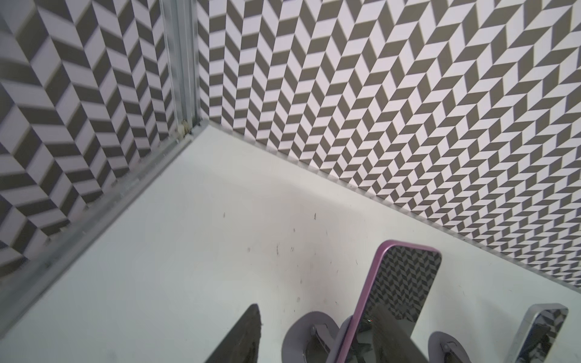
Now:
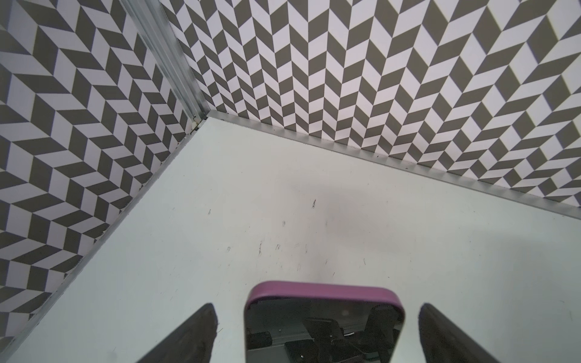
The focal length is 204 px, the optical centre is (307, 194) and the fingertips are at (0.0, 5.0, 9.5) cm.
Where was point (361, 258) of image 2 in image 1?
[354, 260]
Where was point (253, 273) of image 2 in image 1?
[273, 271]
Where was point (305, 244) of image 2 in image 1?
[313, 248]
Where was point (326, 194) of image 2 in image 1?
[324, 210]
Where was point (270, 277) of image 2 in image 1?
[289, 274]
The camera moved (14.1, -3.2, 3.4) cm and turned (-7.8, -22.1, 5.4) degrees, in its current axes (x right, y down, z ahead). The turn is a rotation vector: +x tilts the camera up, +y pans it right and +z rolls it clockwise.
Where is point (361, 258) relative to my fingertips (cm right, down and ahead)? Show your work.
Match in image 1: (354, 260)
Lens distortion: small
Corrected for the turn = (354, 260) rotated by (7.8, 22.1, -5.4) degrees = (453, 230)
Disparity in x = 453 - 361 = 92 px
Pixels from centre = 453 - 307 = 146 px
Depth = (focal length × move right - pixels from centre × move ahead) / disparity = (204 × 14.1 - 146 × 3.4) / 92 = (2876.4 - 496.4) / 92 = 2380 / 92 = 25.9 cm
Right of the camera ≈ 6.7 cm
Down from the camera ≈ 7.6 cm
From the fingertips = (right, down, depth) - fingertips = (6.7, 7.6, 25.9) - (0.0, 5.0, 9.5) = (6.7, 2.6, 16.4) cm
Between the fingers? no
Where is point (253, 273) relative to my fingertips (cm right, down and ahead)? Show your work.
Match in image 1: (273, 271)
Lens distortion: small
Corrected for the turn = (273, 271) rotated by (7.8, 22.1, -5.4) degrees = (359, 240)
Disparity in x = 359 - 253 = 106 px
Pixels from centre = 359 - 307 = 52 px
Depth = (focal length × move right - pixels from centre × move ahead) / disparity = (204 × 14.1 - 52 × 3.4) / 106 = (2876.4 - 176.8) / 106 = 2699.6 / 106 = 25.5 cm
Right of the camera ≈ -6.9 cm
Down from the camera ≈ 9.3 cm
From the fingertips = (right, down, depth) - fingertips = (-6.9, 9.3, 25.5) - (0.0, 5.0, 9.5) = (-6.9, 4.3, 16.0) cm
Between the fingers? no
